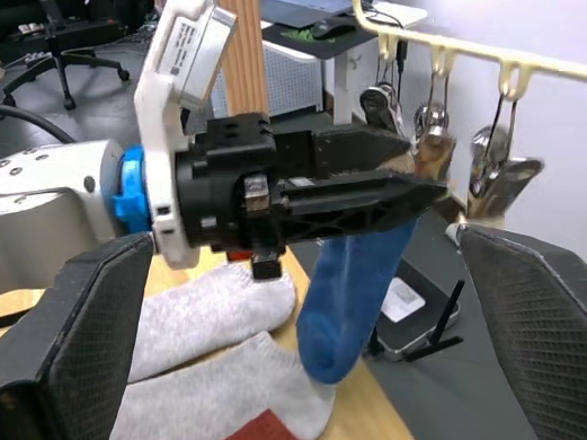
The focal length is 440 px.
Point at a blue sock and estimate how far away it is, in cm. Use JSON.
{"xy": [354, 273], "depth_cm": 23.3}
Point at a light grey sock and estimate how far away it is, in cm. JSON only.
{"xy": [219, 309], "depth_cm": 36.1}
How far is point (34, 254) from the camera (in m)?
0.175
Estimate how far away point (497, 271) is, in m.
0.090
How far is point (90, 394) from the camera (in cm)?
6.9
